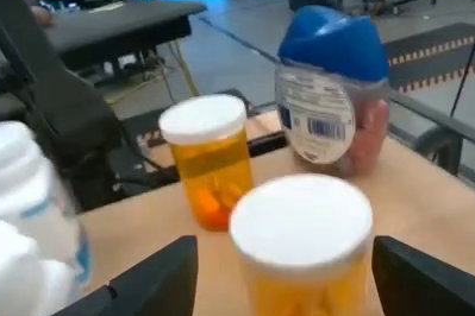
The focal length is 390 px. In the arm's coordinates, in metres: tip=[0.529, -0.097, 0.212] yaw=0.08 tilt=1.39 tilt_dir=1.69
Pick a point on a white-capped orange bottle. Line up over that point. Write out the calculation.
White-capped orange bottle: at (300, 278)
Spot straight below the gripper: (294, 283)
Gap right in the image: about 0.002 m
Gap up in the image: about 0.000 m
Image right, in the arm's axes = (cos(yaw), sin(yaw)) = (cos(0.08), sin(0.08)) = (0.997, 0.080)
Image up, in the arm's axes = (-sin(yaw), cos(yaw)) = (-0.080, 0.997)
Move = gap right * image right + gap up * image up = 0.002 * (0.997, 0.080) + 0.000 * (-0.080, 0.997) = (0.002, 0.000) m
Goal = tip + move = (0.529, -0.097) + (0.002, 0.000) = (0.531, -0.097) m
Distance to move = sqrt(0.002^2 + 0.000^2) = 0.002 m
Lined up before the move (within 0.02 m)? 0.002 < 0.02, so yes
